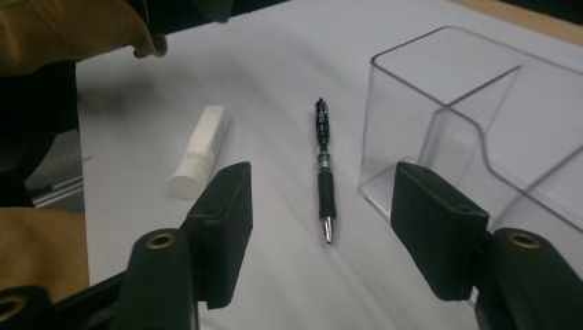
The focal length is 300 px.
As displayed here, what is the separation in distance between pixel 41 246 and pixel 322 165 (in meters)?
0.223

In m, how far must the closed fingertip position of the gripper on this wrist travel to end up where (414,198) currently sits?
0.038

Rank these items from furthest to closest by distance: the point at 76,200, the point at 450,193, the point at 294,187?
the point at 76,200
the point at 294,187
the point at 450,193

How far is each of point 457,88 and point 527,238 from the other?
132mm

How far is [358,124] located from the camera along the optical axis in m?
0.268

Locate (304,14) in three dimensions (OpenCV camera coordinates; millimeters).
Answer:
(19, -224, 442)

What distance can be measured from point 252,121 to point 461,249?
234 millimetres

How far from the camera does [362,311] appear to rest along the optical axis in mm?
164

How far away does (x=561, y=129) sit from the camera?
13.9 cm

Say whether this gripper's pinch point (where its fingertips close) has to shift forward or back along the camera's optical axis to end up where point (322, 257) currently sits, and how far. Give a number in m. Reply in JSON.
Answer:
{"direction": "forward", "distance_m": 0.075}

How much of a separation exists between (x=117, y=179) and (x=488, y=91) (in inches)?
10.34

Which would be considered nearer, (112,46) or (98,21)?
(98,21)

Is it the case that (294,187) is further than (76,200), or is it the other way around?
(76,200)

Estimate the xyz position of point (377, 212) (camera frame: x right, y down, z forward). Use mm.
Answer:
(59, 33, 205)

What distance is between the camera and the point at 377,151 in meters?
0.172

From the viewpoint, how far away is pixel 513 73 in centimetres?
13.9

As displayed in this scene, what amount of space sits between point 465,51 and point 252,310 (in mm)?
185

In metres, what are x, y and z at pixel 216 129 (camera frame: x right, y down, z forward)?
(-0.063, -0.029, 0.250)

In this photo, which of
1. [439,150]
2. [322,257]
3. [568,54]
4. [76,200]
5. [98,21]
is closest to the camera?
[439,150]

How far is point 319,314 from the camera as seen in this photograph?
0.165m

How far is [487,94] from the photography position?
143 millimetres

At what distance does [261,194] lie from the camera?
224 millimetres

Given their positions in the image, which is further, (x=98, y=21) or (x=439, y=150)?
(x=98, y=21)

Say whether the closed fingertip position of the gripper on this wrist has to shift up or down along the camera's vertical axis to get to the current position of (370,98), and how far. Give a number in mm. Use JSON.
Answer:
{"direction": "up", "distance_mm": 41}

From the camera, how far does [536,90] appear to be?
0.140 metres

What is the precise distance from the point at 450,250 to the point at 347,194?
0.481 ft

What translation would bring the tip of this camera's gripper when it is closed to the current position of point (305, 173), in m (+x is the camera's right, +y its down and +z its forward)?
(0.002, 0.001, 0.122)
